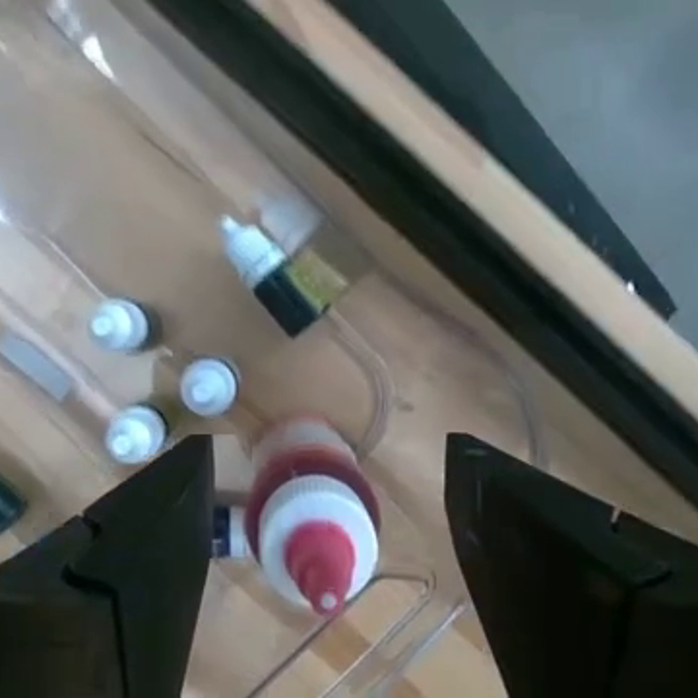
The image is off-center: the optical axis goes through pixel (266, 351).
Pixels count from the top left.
how far away is the small white-capped bottle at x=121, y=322 from the gripper's fingertips in x, y and z? use cm and camera axes x right, y down, z forward, measuring from the fingertips.
Answer:
(-5.9, -2.7, 8.7)
